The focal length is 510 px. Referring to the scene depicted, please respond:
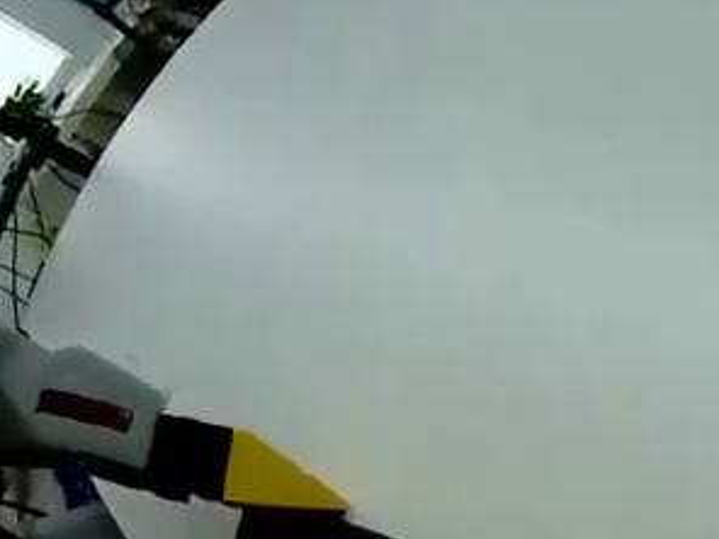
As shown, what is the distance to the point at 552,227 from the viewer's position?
16.3 cm

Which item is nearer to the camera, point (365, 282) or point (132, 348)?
point (365, 282)

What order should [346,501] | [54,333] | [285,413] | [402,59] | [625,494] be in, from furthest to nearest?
[54,333]
[402,59]
[285,413]
[346,501]
[625,494]

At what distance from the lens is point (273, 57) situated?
401 mm

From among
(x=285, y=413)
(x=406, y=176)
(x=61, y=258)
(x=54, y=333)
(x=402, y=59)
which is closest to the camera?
(x=285, y=413)

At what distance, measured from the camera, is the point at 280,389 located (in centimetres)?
20.4

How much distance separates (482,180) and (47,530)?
0.312 metres

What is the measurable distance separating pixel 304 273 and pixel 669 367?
155mm

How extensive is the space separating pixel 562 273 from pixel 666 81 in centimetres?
9.6

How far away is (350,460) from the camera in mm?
167

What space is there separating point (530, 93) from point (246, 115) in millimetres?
226

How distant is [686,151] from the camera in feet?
0.482

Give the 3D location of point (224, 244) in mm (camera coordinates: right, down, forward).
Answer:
(-77, -18, 288)

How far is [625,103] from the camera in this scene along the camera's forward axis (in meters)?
0.172

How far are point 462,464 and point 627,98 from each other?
0.150 m

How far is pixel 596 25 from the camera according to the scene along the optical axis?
20.4cm

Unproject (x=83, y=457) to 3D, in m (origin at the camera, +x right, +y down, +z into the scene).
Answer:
(-0.075, 0.042, 0.115)

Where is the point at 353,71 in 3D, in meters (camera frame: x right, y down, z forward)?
(-0.009, -0.123, 0.300)

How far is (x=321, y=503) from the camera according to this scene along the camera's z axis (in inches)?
5.86

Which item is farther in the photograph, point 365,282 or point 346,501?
point 365,282

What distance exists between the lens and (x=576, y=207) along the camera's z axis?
0.161m

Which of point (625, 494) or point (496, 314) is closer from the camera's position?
point (625, 494)

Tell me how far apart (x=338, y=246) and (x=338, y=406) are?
73mm
